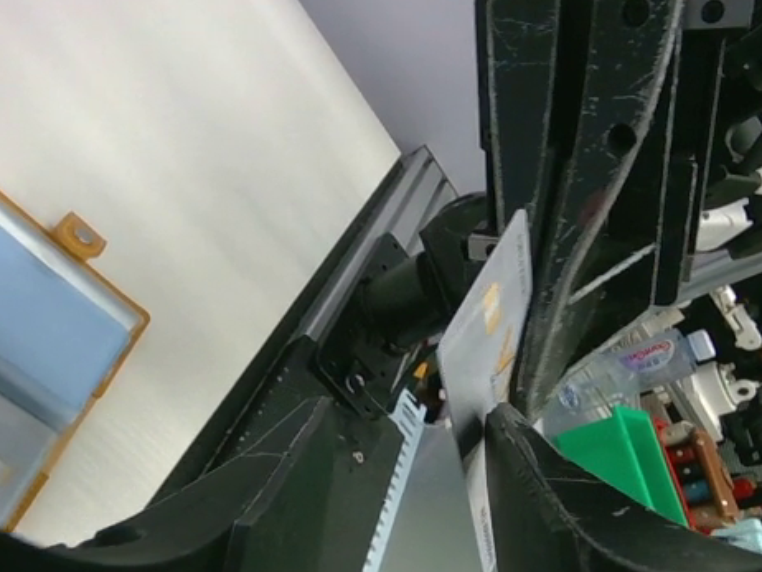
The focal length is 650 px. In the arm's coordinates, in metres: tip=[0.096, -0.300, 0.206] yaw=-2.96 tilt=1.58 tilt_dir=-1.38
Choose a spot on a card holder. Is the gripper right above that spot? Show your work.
Card holder: at (2, 335)
Spot straight below the gripper: (405, 418)
Error right in the picture ≈ -0.049 m
Error up in the picture ≈ 0.089 m
Picture right, in the arm's axes = (cos(yaw), sin(yaw)) = (cos(-2.96), sin(-2.96)) = (-0.984, -0.181)
Picture up, in the arm's axes = (-sin(yaw), cos(yaw)) = (0.181, -0.984)
Move = error right * picture right + error up * picture up = -0.049 * (-0.984, -0.181) + 0.089 * (0.181, -0.984) = (0.064, -0.079) m
New position = tip + move = (0.096, -0.300) + (0.064, -0.079) = (0.160, -0.379) m
Distance to move = sqrt(0.064^2 + (-0.079)^2) = 0.102 m
Lined up (within 0.02 m)? 0.102 >= 0.02, so no
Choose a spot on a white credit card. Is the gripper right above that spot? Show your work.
White credit card: at (482, 338)
Spot straight below the gripper: (405, 418)
Error right in the picture ≈ -0.002 m
Error up in the picture ≈ 0.010 m
Picture right, in the arm's axes = (cos(yaw), sin(yaw)) = (cos(-2.96), sin(-2.96)) = (-0.984, -0.181)
Picture up, in the arm's axes = (-sin(yaw), cos(yaw)) = (0.181, -0.984)
Move = error right * picture right + error up * picture up = -0.002 * (-0.984, -0.181) + 0.010 * (0.181, -0.984) = (0.004, -0.009) m
New position = tip + move = (0.096, -0.300) + (0.004, -0.009) = (0.100, -0.309) m
Distance to move = sqrt(0.004^2 + (-0.009)^2) = 0.010 m
Lined up (within 0.02 m)? 0.010 < 0.02, so yes
